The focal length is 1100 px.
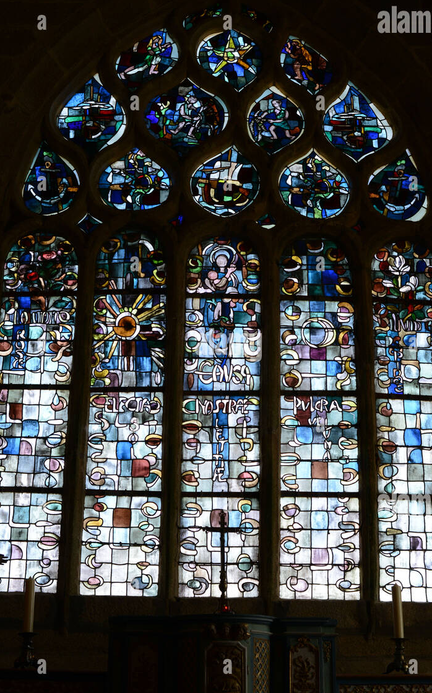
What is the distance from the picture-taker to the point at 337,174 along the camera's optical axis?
361 inches

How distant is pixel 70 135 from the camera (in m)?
9.23

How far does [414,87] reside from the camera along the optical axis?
9149 millimetres

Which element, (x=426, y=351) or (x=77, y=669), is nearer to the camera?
(x=77, y=669)

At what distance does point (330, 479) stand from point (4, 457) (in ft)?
7.89

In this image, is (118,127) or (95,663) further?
(118,127)

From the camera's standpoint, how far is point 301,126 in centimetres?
930

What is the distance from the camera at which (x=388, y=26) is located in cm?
924

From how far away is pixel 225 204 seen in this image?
900 cm

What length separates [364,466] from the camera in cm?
798

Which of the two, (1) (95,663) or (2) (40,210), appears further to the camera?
(2) (40,210)

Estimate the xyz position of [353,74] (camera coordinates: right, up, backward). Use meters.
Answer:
(1.17, 2.32, -9.43)

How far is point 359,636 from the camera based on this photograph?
748 cm

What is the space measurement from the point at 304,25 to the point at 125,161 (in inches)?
77.7

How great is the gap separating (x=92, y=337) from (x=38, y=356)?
1.45 feet

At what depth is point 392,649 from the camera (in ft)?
24.3

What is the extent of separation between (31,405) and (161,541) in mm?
1456

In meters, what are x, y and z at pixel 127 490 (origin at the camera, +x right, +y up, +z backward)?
(-0.64, -1.05, -7.99)

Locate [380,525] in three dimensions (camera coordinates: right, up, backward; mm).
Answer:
(1192, -1292, -7879)

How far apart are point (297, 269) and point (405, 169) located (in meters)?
1.34

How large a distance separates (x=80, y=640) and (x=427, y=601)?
2434mm
